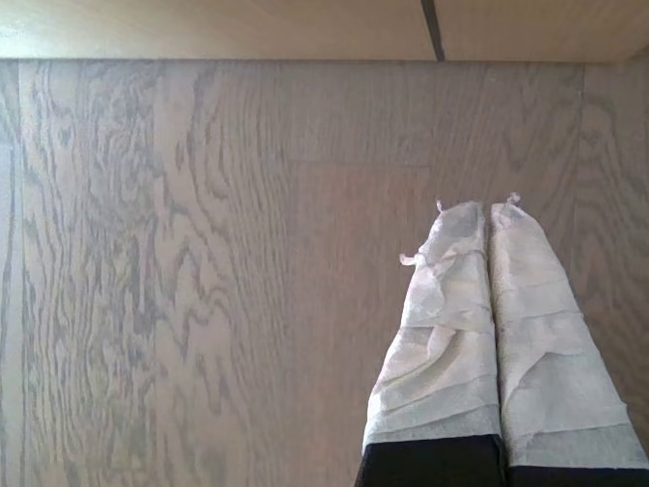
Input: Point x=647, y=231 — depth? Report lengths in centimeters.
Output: 52.6 cm
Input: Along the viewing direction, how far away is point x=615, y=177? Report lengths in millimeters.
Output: 528 mm
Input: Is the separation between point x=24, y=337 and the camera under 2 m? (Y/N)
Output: Y
